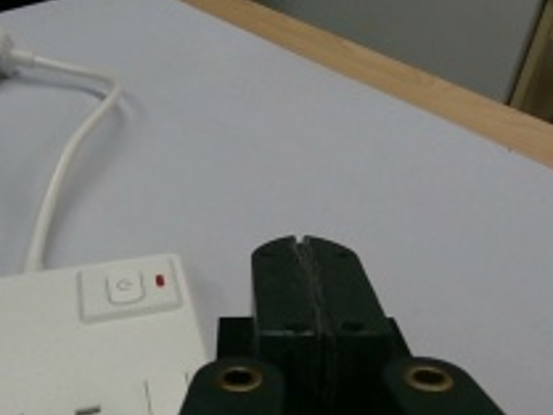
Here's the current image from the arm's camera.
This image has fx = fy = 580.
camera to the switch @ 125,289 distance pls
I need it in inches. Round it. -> 8 inches
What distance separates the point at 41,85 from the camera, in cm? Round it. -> 40 centimeters
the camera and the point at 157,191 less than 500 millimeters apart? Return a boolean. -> true
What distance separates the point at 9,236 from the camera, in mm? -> 273 millimeters
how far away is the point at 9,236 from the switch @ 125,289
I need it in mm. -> 95 millimeters
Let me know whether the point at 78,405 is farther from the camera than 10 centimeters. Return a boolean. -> true
